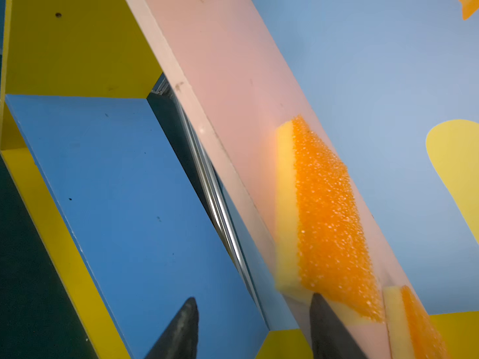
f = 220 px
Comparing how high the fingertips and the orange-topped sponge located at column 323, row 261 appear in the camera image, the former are lower.
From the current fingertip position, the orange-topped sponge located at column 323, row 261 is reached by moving 3.8 cm to the right, 0.3 cm up and 2.0 cm forward.
